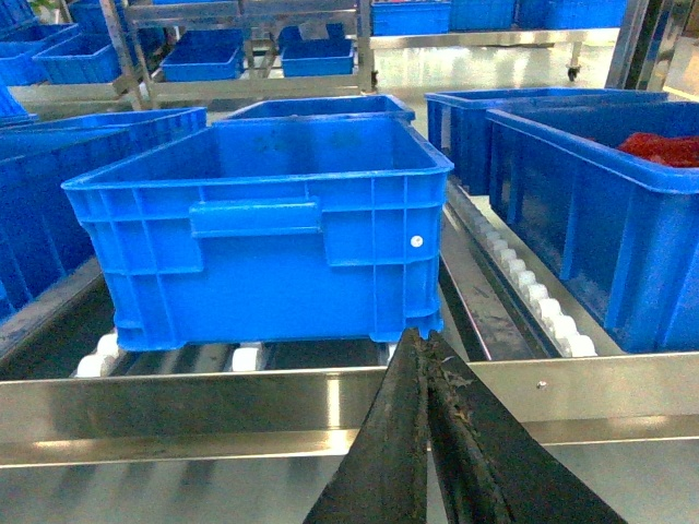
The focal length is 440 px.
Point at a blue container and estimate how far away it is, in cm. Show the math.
Location: (297, 234)
Edge pixels: (93, 239), (439, 225)
Size in pixels = sqrt((439 - 93)^2 + (239 - 225)^2) = 346 px
Physical size: about 28.8 cm
Distance = focal length * physical size / size in pixels = 440 * 28.8 / 346 = 36.6 cm
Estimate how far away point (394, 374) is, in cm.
8.1
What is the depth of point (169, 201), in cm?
34.6
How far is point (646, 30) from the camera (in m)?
0.927
